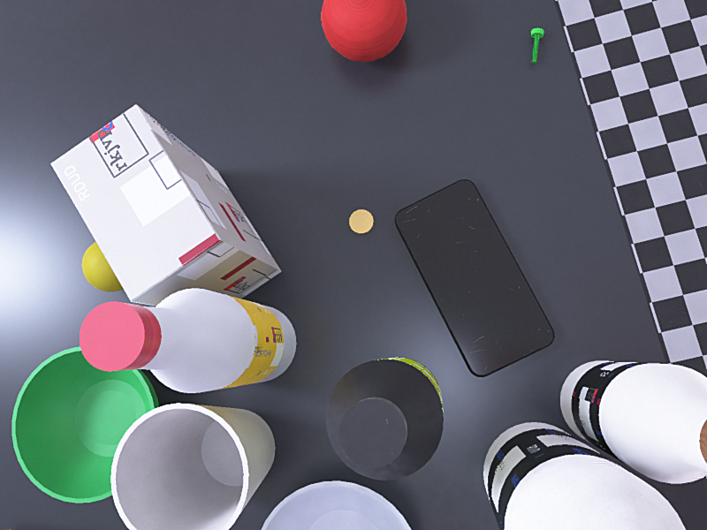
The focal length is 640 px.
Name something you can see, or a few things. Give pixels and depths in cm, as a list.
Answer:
- cup (190, 467): 47.2 cm
- box (162, 213): 37.2 cm
- bolt (536, 36): 50.0 cm
- bottle (383, 421): 28.5 cm

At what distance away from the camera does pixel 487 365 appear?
1.542 ft

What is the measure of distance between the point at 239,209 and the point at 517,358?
24.1 cm

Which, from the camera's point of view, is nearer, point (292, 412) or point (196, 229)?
point (196, 229)

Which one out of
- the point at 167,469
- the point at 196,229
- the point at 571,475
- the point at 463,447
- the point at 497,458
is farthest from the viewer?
the point at 463,447

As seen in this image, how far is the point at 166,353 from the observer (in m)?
0.30

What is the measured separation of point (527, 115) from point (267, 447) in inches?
12.57

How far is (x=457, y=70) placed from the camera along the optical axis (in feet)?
1.68

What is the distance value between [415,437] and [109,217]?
217mm

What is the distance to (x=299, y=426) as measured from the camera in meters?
0.49

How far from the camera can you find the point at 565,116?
0.49 m

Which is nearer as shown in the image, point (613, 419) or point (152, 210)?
point (613, 419)

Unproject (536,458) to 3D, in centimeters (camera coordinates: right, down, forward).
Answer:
(9.7, 10.2, 33.8)

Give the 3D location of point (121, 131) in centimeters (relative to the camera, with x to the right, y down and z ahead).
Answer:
(-13.9, -8.0, 38.3)

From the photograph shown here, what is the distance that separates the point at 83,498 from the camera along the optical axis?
45.8 cm

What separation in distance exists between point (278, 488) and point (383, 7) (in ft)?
1.20

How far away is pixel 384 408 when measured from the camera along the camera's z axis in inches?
11.24

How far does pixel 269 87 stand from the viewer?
1.742 feet
